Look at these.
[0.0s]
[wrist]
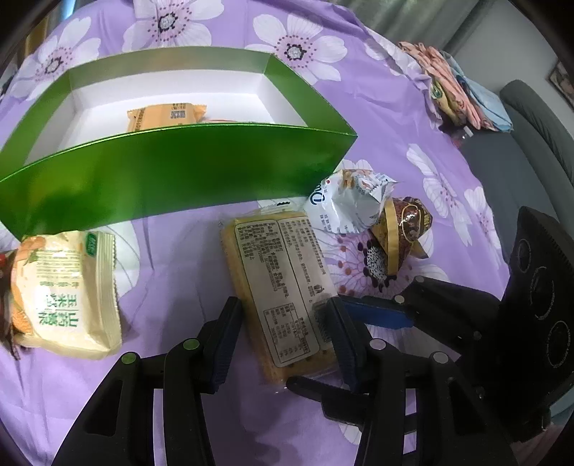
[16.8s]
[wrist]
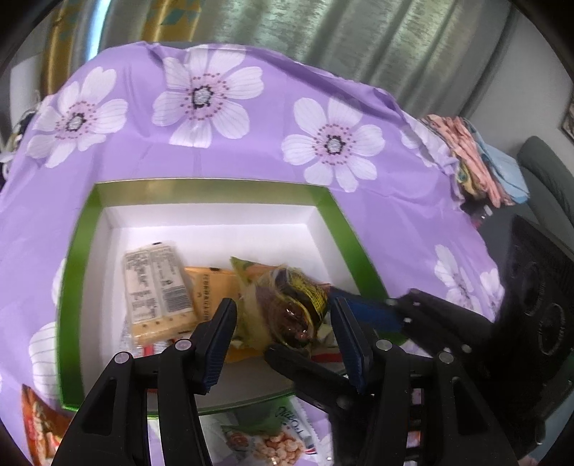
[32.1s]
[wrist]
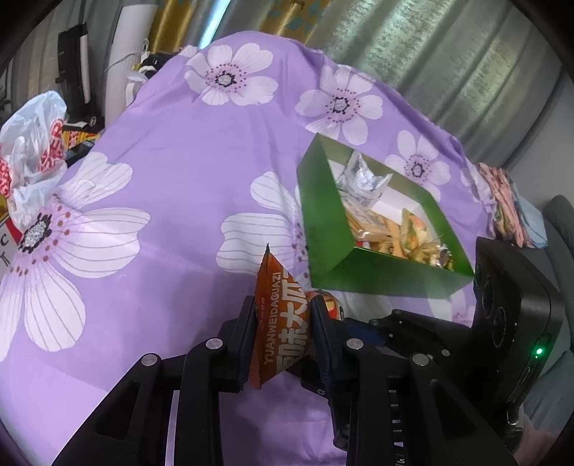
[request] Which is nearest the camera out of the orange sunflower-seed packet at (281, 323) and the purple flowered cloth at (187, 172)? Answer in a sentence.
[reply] Pretty sure it's the orange sunflower-seed packet.
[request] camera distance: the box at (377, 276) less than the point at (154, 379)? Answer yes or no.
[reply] no
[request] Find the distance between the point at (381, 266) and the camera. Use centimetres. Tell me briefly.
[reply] Looks like 18.4 centimeters.
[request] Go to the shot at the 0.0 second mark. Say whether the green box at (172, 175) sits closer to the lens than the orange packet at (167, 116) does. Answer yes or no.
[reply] yes
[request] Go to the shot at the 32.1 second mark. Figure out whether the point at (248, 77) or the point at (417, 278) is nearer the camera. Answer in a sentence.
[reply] The point at (417, 278) is nearer.
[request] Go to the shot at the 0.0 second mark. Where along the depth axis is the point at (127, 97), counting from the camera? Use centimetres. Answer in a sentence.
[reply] It's 17.6 centimeters away.
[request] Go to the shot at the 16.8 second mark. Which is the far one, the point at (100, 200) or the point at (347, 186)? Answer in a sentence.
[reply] My answer is the point at (347, 186).
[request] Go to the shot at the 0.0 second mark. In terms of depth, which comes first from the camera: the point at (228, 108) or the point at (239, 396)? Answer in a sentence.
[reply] That would be the point at (239, 396).
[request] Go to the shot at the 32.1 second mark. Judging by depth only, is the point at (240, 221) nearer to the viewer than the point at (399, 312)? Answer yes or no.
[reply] no
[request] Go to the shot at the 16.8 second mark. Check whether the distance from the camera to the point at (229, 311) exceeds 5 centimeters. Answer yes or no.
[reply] yes
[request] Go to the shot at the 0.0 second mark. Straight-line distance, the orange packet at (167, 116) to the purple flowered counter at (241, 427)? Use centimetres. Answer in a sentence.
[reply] My estimate is 23.0 centimeters.
